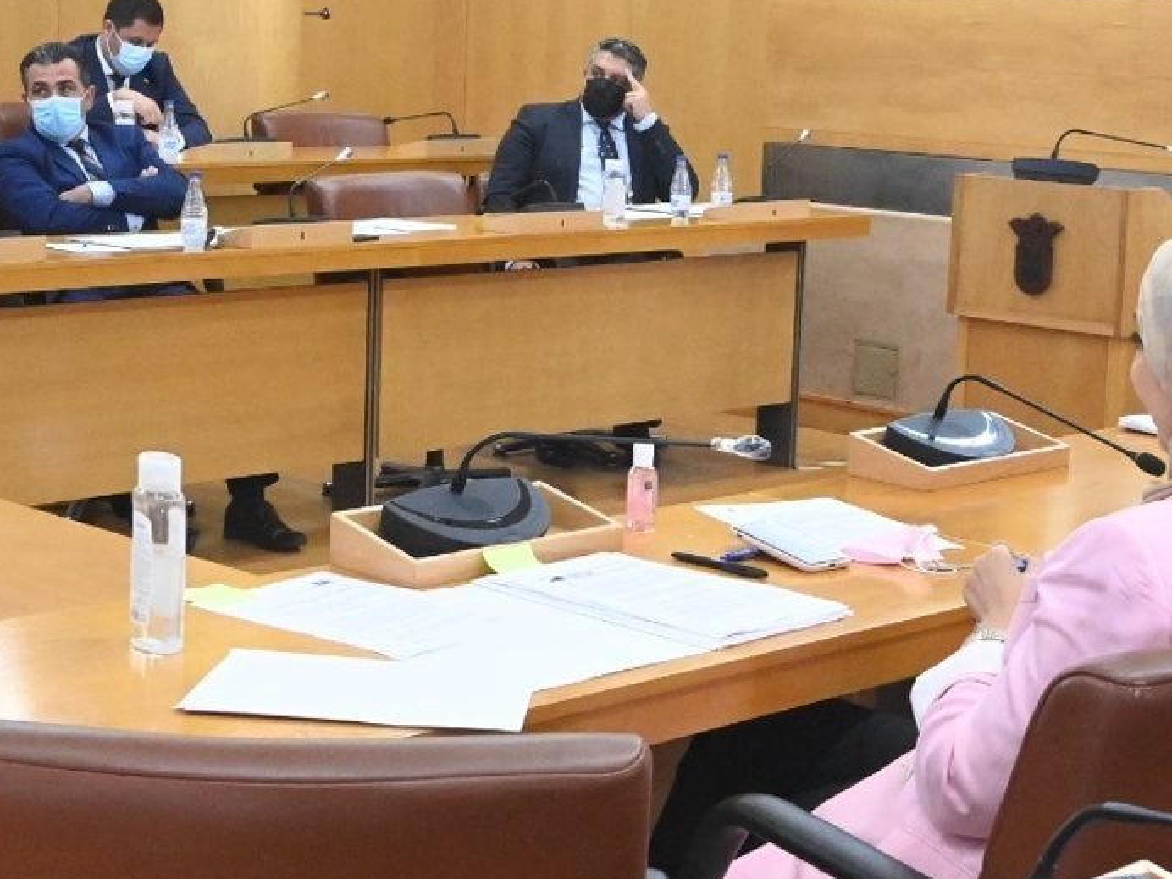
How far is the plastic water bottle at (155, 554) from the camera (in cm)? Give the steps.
Endpoints: (159, 451), (159, 656)
Actual size: about 20.4 cm
Size in the image = 656 - 451 = 205 px
Focal length: about 2330 px
Depth = focal length * actual size / size in the image = 2330 * 20.4 / 205 = 231.9 cm
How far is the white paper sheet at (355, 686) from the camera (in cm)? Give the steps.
Endpoints: (201, 679), (531, 699)
Actual size: about 30.7 cm
Size in the image = sqrt((531 - 201)^2 + (699 - 679)^2) = 331 px
Depth = focal length * actual size / size in the image = 2330 * 30.7 / 331 = 216.1 cm
